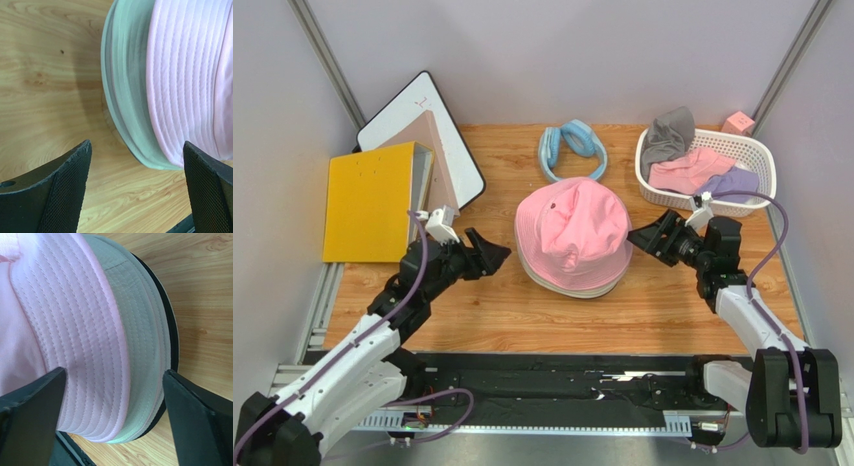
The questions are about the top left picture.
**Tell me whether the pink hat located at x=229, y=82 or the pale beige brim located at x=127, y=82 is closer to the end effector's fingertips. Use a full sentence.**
When the pink hat located at x=229, y=82 and the pale beige brim located at x=127, y=82 are compared by distance to the fingertips, the closer is the pale beige brim.

